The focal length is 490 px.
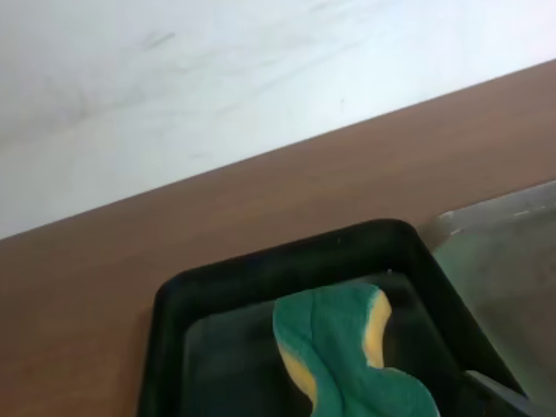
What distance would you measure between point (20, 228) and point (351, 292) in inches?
20.13

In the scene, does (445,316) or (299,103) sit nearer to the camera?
(445,316)

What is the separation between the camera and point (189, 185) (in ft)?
1.925

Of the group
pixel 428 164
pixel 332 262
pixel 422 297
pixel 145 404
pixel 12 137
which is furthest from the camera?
pixel 12 137

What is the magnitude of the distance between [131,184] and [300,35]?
0.278 metres

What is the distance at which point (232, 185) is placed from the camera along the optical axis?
1.809ft

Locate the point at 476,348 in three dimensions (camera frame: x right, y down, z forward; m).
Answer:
(0.102, 0.073, 0.266)

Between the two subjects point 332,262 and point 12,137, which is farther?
point 12,137

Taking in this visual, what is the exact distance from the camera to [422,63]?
0.615m

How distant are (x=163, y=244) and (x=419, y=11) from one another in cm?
39.1

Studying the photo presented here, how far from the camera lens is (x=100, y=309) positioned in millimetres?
412

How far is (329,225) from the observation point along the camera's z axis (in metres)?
0.431

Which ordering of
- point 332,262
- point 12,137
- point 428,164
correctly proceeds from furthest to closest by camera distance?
point 12,137 → point 428,164 → point 332,262

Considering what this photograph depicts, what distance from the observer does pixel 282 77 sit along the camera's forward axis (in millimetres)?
595

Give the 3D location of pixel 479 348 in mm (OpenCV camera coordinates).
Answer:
(103, 72, 263)

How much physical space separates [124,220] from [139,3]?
243mm

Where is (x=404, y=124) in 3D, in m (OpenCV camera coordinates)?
(0.137, -0.093, 0.568)

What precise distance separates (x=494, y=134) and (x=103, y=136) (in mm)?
432

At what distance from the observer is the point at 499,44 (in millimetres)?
619

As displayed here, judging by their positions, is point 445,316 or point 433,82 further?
point 433,82

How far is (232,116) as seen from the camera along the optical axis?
60.8 cm

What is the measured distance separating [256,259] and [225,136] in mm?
291

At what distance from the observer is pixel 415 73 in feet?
2.029
